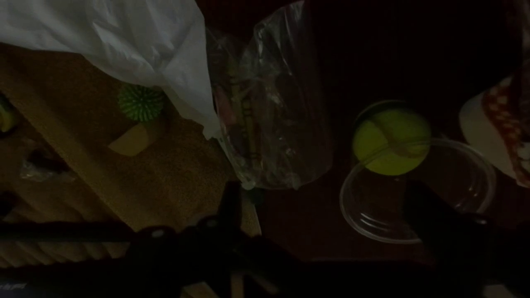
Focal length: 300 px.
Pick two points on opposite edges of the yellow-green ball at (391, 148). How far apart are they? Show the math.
Physical size ≈ 5.6 cm
Edges: (391, 109), (391, 175)
Apparent size = 175 − 109 = 66 px
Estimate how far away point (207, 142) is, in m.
0.315
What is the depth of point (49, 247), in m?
0.463
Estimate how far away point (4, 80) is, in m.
0.277
